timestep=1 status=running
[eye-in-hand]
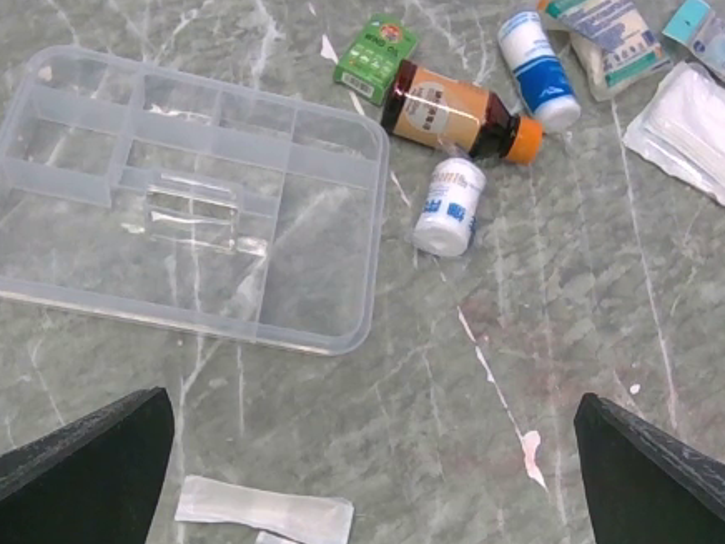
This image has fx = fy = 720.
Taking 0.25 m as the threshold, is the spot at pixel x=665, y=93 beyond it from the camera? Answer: Yes.
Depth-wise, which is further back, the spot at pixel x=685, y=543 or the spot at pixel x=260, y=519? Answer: The spot at pixel x=260, y=519.
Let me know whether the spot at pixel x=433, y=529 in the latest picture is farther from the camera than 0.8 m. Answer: No.
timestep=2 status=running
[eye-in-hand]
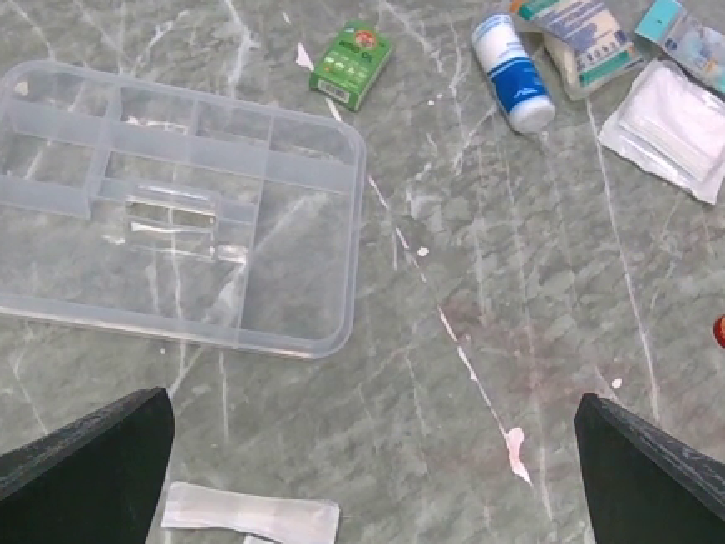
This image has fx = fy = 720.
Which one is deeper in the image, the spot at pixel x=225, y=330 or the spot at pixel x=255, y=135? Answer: The spot at pixel x=255, y=135.
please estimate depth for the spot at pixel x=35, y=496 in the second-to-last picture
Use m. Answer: 0.096 m.
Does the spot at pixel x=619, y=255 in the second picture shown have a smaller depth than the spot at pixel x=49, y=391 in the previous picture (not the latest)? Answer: No.
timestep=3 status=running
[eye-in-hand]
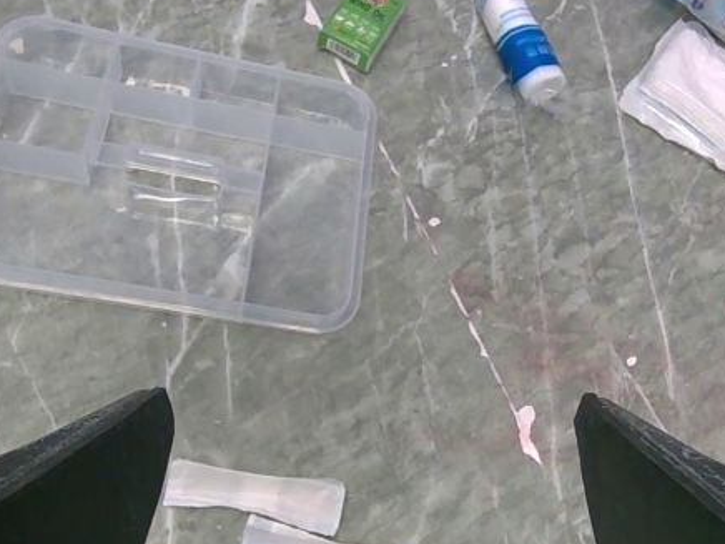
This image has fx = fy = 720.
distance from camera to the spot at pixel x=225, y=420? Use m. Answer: 0.354 m.
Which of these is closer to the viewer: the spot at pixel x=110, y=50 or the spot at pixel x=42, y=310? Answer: The spot at pixel x=42, y=310.
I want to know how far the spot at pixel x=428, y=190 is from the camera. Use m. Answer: 0.438 m.
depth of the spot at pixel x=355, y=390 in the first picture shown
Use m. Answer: 0.385 m.
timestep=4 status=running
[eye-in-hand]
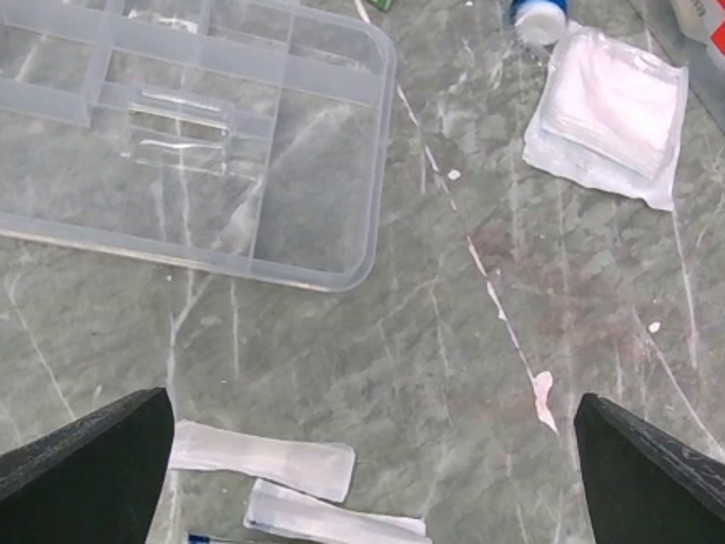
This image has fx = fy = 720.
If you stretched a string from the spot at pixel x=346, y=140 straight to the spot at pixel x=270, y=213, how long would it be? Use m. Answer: 0.062 m.
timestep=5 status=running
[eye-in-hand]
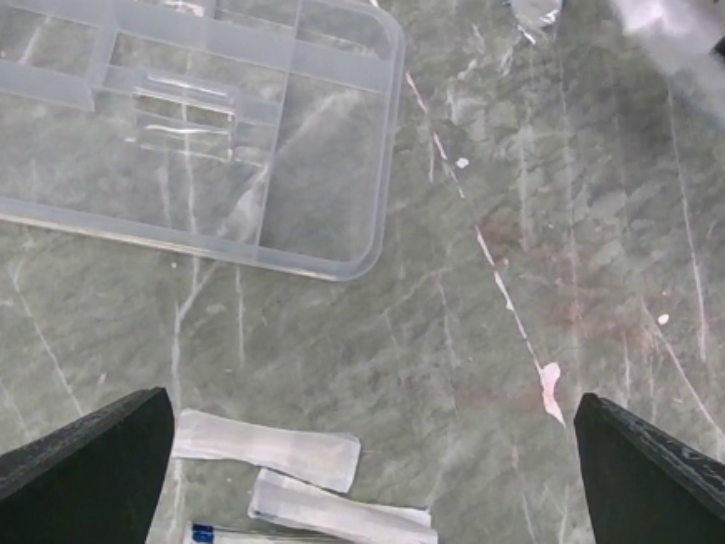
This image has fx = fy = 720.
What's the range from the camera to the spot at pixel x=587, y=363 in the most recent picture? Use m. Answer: 0.375 m.
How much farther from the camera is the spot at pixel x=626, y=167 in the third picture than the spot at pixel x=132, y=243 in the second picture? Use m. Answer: 0.072 m.
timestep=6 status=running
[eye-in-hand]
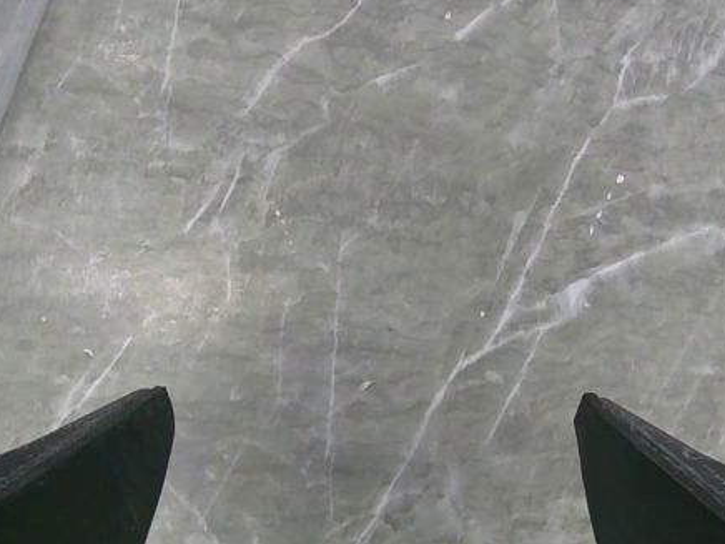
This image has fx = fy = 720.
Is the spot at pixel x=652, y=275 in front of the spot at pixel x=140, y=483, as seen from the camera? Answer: No.
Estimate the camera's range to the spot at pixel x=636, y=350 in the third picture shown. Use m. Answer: 0.418 m.
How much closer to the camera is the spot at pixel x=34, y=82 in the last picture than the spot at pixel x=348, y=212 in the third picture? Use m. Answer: 0.116 m.
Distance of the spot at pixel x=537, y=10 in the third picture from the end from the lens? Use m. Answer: 0.424 m.
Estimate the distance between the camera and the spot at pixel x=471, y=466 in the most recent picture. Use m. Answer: 0.319 m.
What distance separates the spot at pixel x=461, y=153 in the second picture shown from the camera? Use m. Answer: 0.488 m.
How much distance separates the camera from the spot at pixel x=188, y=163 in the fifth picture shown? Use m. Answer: 0.370 m.
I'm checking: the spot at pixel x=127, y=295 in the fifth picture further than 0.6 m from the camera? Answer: No.
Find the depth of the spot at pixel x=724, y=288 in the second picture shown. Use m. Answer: 0.479 m.
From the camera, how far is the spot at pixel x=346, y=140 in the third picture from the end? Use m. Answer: 0.400 m.
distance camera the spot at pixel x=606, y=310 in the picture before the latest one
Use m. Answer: 0.388 m.
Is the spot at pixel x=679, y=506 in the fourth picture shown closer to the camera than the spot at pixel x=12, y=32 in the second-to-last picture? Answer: Yes.
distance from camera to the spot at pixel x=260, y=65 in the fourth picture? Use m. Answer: 0.407 m.
